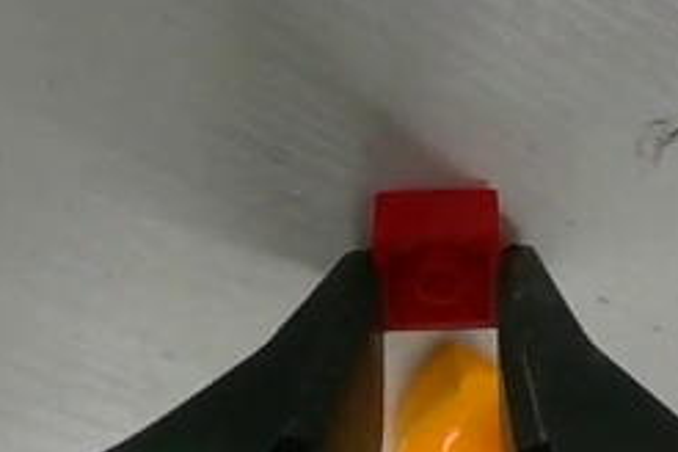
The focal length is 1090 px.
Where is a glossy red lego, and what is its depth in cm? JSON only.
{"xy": [436, 235], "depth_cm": 14.1}
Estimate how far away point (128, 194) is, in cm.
14.1
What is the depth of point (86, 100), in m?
0.133
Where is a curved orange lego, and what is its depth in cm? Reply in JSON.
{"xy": [450, 414], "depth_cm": 16.0}
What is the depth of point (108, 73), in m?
0.131
